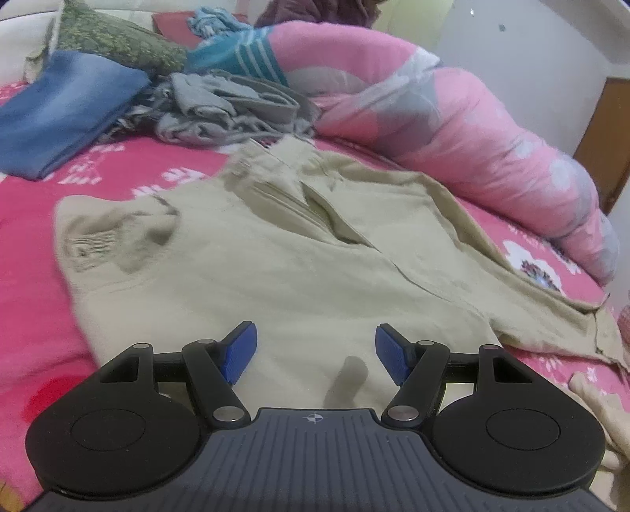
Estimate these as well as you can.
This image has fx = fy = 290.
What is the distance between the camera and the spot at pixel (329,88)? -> 0.523 meters
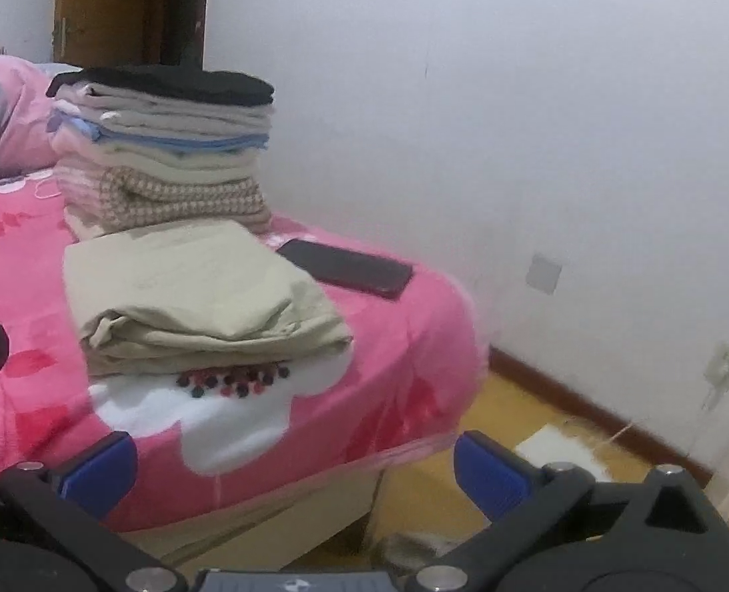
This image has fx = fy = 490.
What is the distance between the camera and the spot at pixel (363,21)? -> 1.363 meters
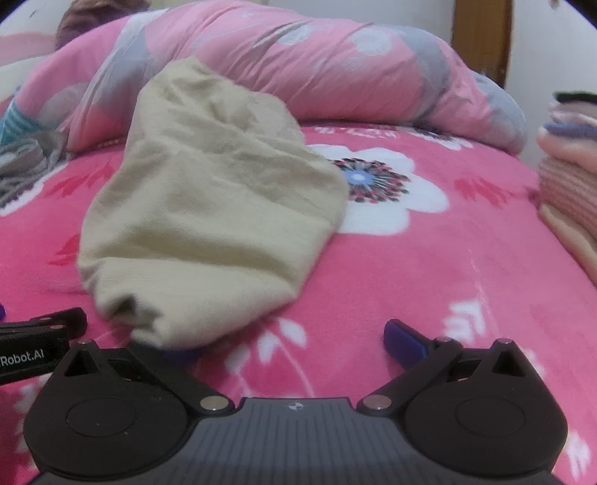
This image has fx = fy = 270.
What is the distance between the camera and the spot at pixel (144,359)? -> 0.072 meters
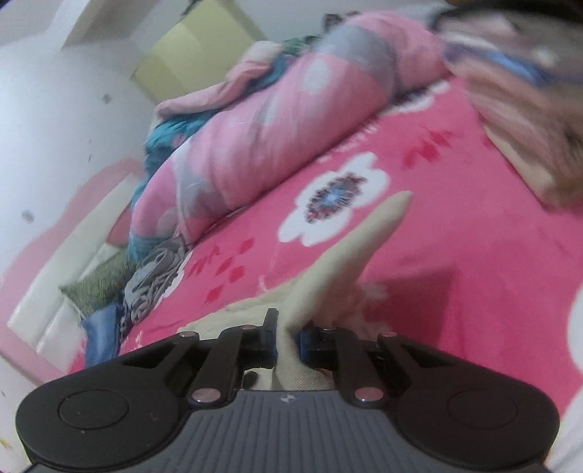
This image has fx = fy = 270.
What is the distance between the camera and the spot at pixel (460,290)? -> 0.244 meters
